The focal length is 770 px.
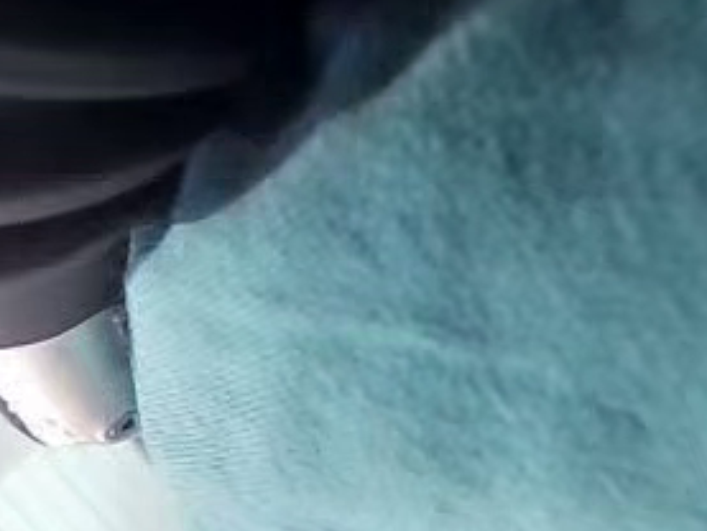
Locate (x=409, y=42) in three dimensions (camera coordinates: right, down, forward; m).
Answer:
(0.004, -0.015, 0.054)

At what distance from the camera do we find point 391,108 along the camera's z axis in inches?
2.17

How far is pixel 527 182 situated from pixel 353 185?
0.013 metres

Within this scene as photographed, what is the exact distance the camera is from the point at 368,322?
2.41 inches

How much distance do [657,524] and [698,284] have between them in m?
0.019

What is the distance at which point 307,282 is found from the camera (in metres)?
0.063

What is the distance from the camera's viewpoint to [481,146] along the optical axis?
5.3 cm

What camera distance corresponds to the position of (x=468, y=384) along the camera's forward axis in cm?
5.8

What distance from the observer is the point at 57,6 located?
4.8 cm

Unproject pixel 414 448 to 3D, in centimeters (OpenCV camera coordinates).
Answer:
(0.5, 1.5, 6.3)

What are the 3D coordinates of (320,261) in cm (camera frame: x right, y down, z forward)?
(-0.3, 0.0, 6.2)

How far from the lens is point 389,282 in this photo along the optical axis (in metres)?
0.059

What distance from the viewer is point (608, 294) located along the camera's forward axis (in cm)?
5.1

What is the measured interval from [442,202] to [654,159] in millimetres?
15

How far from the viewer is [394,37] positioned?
5.5cm

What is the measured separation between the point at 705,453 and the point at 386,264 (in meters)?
0.026

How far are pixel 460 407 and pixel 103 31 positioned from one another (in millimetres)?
35
